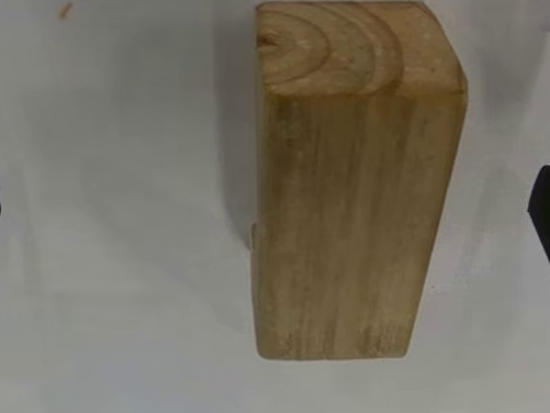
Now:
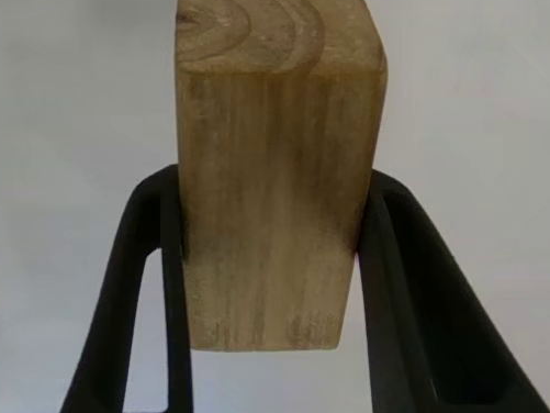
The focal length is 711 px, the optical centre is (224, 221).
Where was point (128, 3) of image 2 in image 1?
out of view
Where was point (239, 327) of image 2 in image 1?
on the gripper
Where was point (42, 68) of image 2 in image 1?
out of view
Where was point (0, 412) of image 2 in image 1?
out of view
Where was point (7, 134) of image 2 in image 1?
out of view
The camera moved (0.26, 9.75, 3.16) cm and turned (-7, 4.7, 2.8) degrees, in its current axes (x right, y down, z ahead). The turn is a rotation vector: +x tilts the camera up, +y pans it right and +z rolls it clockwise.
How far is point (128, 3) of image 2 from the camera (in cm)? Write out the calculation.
Same point in image 1: out of view, so can't triangulate
Depth ≈ 18.7 cm
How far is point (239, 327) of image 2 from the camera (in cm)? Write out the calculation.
Same point in image 1: it moves with the camera, so can't triangulate
Depth ≈ 12.4 cm
